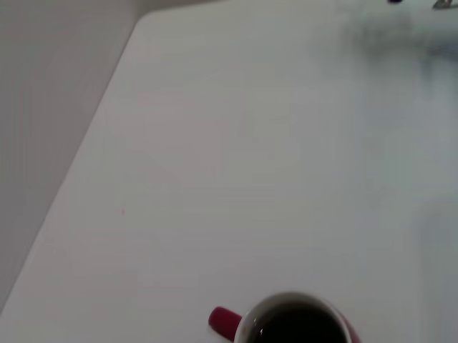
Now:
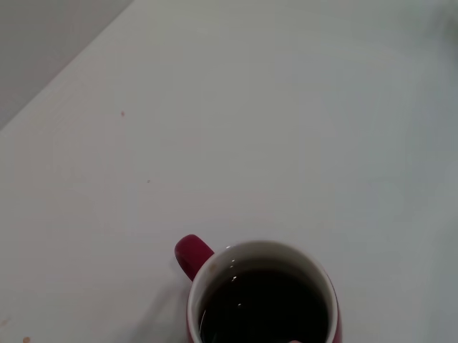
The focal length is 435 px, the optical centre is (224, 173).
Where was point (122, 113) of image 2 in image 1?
[123, 212]
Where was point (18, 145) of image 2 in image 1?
[46, 270]
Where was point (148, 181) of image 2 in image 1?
[165, 265]
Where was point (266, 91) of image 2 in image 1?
[236, 152]
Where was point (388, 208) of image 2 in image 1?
[367, 222]
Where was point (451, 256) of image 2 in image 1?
[428, 246]
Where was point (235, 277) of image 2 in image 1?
[261, 330]
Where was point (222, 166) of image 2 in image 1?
[222, 231]
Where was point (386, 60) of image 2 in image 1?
[324, 93]
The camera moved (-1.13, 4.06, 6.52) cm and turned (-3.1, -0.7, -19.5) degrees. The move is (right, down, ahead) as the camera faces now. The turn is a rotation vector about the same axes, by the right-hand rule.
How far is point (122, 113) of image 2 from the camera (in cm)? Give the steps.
Same point in image 1: (123, 212)
Lens distortion: small
Corrected for the turn = (123, 212) rotated by (3.1, 0.7, 19.5) degrees = (125, 154)
Shift in y = 154 - 113 = 41 px
Pixels from centre = 154 - 173 = -19 px
Depth = (focal length * move down - pixels from centre * move ahead) / shift = (435 * 4.06 - (-19) * 6.52) / 41 = (1766.1 - (-123.88)) / 41 = 1889.98 / 41 = 46.1 cm
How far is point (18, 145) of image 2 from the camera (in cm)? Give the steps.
Same point in image 1: (46, 270)
Lens distortion: small
Corrected for the turn = (46, 270) rotated by (3.1, 0.7, 19.5) degrees = (35, 183)
Shift in y = 183 - 145 = 38 px
Pixels from centre = 183 - 173 = 10 px
Depth = (focal length * move down - pixels from centre * move ahead) / shift = (435 * 4.06 - 10 * 6.52) / 38 = (1766.1 - 65.2) / 38 = 1700.9 / 38 = 44.8 cm
